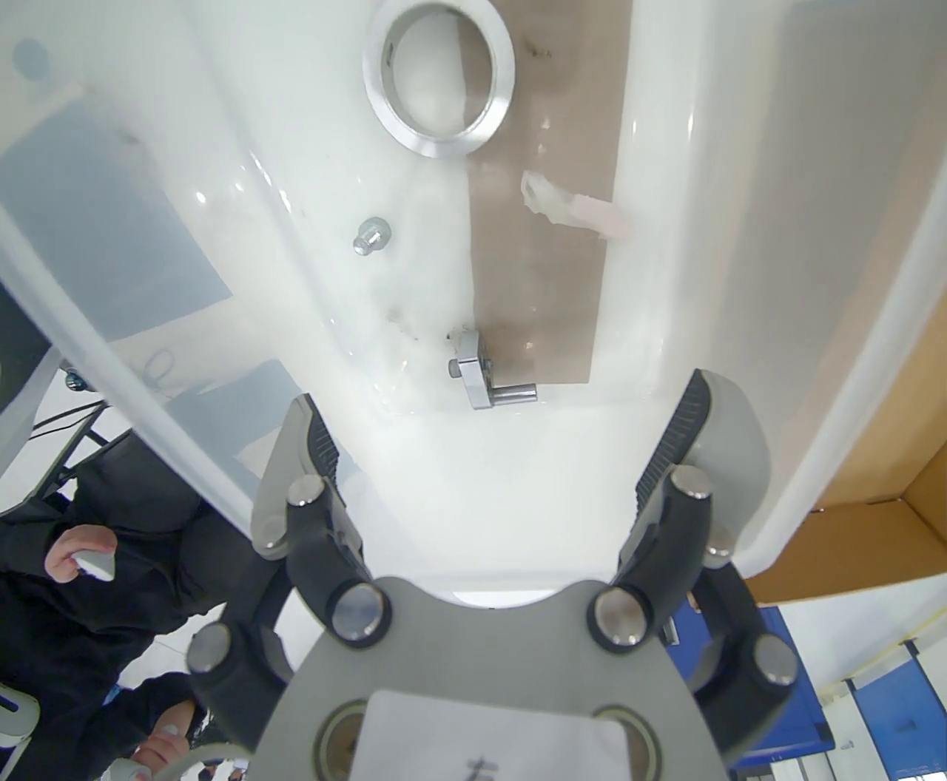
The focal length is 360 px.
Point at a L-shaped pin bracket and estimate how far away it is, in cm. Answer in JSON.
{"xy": [479, 380], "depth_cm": 17.4}
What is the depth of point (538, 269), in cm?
16.5
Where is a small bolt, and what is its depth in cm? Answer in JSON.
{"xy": [369, 236], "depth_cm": 14.7}
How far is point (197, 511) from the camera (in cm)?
72.7
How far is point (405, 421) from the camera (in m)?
0.227
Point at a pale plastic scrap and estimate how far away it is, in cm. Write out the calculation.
Position in the image: (569, 212)
Edge pixels: (521, 189), (622, 228)
Size in pixels = sqrt((622 - 521)^2 + (228 - 189)^2) = 108 px
Physical size: about 4.7 cm
Depth = focal length * physical size / size in pixels = 360 * 4.7 / 108 = 15.7 cm
